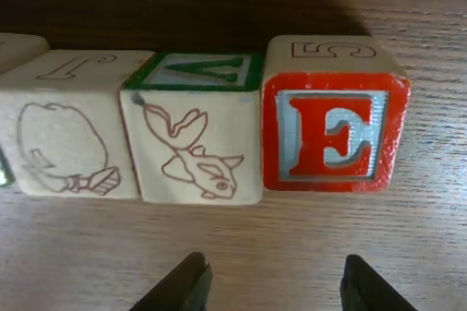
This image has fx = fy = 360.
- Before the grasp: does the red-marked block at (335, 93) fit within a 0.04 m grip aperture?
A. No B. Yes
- B
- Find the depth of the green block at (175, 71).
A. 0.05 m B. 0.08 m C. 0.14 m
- B
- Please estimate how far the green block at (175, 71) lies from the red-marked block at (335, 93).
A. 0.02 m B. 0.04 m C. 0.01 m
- B
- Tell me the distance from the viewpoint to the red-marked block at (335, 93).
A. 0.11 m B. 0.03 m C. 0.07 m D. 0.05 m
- C
